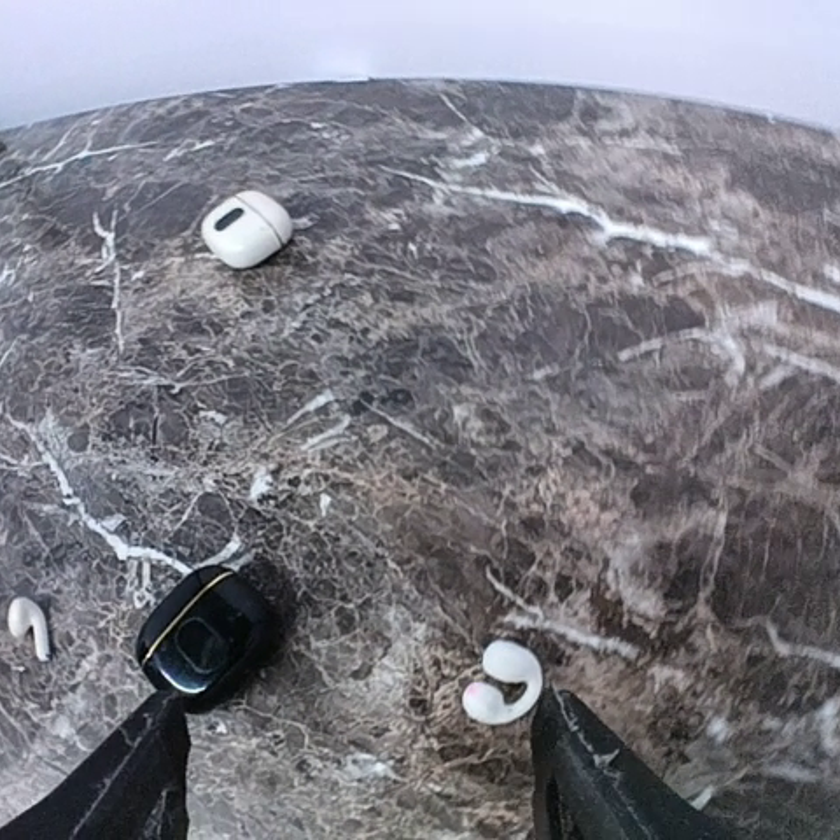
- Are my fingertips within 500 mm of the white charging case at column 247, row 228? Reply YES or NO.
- YES.
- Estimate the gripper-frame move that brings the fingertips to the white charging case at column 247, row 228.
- 6.0 cm to the left, 4.8 cm up, 25.9 cm forward.
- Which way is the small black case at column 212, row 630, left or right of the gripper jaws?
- Left.
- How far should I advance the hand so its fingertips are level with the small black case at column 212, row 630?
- 8.2 cm.
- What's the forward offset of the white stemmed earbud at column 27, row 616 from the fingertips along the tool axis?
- 10.9 cm.
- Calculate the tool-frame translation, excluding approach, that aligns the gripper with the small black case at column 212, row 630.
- 5.1 cm to the left, 6.2 cm down.
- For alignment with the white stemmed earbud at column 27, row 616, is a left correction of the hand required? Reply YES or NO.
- YES.
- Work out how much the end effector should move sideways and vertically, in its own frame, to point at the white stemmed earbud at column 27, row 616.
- 15.0 cm to the left, 9.2 cm down.
